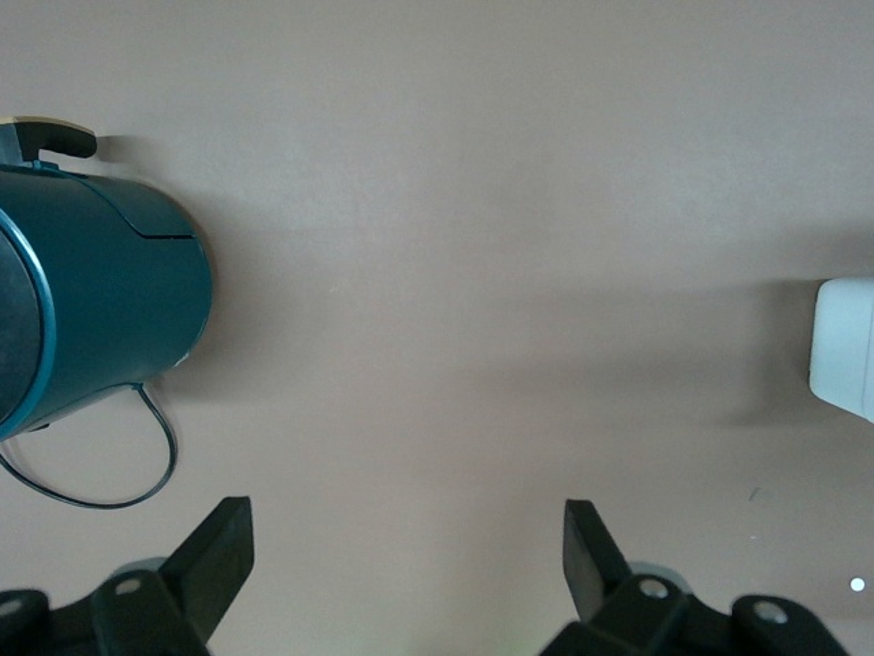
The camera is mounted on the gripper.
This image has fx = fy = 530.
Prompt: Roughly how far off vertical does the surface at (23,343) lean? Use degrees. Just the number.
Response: 84

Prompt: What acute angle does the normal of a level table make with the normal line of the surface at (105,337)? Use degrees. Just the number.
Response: 88

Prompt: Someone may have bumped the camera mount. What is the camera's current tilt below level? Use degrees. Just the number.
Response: 81

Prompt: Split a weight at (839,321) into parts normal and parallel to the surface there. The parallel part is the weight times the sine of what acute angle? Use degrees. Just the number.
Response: 90

